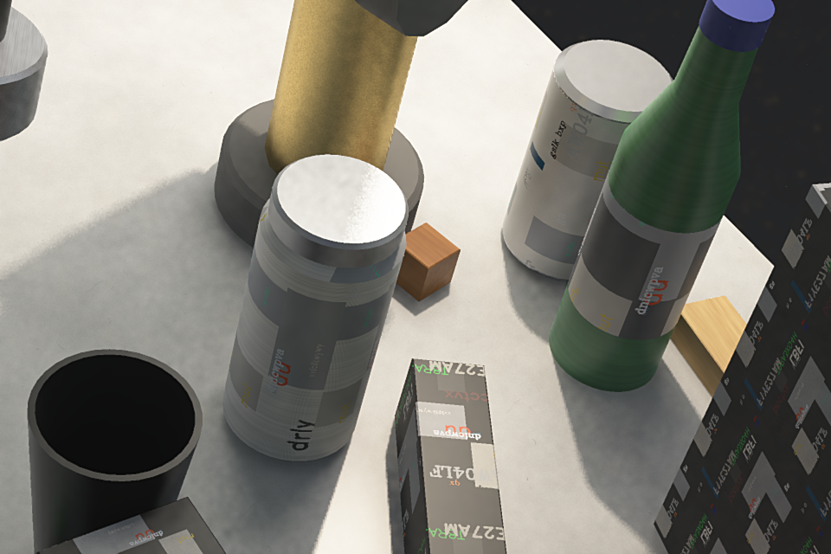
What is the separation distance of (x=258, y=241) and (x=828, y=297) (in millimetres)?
249

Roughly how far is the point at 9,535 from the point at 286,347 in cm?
14.9

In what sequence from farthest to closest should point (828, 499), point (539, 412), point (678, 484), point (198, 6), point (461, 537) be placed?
point (198, 6) > point (539, 412) > point (678, 484) > point (461, 537) > point (828, 499)

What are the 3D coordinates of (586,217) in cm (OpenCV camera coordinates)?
(9.0, -3.1, 101.7)

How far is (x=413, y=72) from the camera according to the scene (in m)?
1.160

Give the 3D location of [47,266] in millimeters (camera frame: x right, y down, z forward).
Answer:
(-188, -6, 981)

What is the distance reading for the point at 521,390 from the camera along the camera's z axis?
0.988 meters

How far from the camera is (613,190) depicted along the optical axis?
93.2cm

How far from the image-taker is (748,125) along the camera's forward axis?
266.4 cm

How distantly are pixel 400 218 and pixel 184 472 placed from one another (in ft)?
0.485

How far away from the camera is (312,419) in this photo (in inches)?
35.25

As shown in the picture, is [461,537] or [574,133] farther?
[574,133]

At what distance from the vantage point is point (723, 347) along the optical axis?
1.013 m

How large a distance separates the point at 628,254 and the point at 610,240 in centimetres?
1.2

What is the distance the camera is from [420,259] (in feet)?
3.297

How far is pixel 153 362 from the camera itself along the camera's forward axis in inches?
31.68

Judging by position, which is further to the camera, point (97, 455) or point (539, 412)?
point (539, 412)
